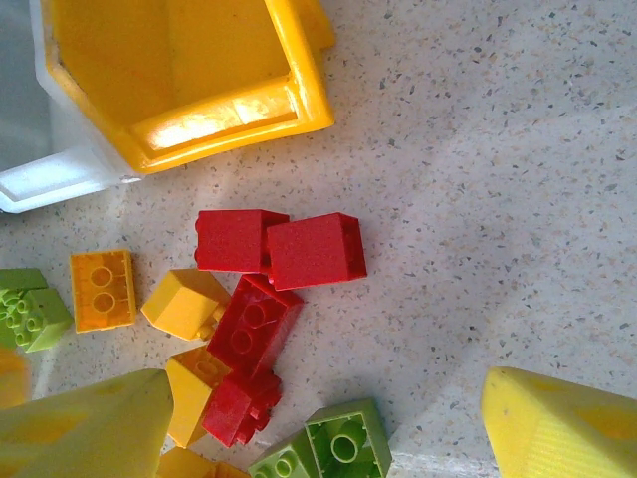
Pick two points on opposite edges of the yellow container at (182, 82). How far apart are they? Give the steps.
Physical size ≈ 13.4 cm
Edges: (44, 86), (324, 86)
Apparent size = 324 − 44 = 280 px
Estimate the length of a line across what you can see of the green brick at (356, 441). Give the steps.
Physical size ≈ 3.7 cm
Edges: (313, 452), (386, 435)
Apparent size = √((386 − 313)² + (452 − 435)²) = 75 px
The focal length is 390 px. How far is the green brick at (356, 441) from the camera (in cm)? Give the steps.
Depth = focal length × physical size ÷ apparent size = 390 × 3.7 ÷ 75 = 19.2 cm
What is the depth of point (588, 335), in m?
0.167
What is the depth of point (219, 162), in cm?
23.9
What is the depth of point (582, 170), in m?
0.170
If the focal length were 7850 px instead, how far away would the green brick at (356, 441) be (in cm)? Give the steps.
Depth = focal length × physical size ÷ apparent size = 7850 × 3.7 ÷ 75 = 387.3 cm
